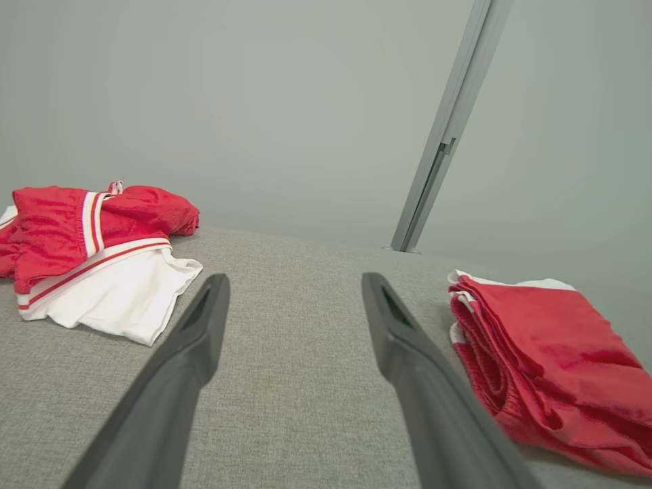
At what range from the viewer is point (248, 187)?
2.319ft

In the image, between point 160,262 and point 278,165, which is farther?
point 278,165

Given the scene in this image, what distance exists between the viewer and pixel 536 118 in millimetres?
709

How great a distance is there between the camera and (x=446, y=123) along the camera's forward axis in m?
0.699

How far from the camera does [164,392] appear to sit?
62mm

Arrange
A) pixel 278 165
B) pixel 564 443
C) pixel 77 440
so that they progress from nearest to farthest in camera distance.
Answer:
1. pixel 77 440
2. pixel 564 443
3. pixel 278 165

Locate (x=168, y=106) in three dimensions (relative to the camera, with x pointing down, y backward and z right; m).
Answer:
(-0.261, -0.619, -0.297)

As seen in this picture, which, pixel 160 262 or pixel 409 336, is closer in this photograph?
pixel 409 336

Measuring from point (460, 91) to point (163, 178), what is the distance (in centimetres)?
61.8

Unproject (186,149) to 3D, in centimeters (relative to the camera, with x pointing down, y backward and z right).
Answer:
(-19.0, -65.7, -27.8)

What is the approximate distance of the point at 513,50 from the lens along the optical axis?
649 mm

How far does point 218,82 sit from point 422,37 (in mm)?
377

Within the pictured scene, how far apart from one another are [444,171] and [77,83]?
0.741 m

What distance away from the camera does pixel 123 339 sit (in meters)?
0.233

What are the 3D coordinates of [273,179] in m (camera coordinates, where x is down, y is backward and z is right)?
(-0.135, -0.704, -0.111)

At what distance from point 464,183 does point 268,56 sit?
485 mm

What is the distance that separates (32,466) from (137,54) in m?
0.645

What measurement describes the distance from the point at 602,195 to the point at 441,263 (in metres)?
0.599

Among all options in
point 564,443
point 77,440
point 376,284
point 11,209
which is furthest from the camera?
point 11,209

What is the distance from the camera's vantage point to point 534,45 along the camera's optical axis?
64.7cm

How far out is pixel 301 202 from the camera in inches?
28.94

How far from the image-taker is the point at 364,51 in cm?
62.0
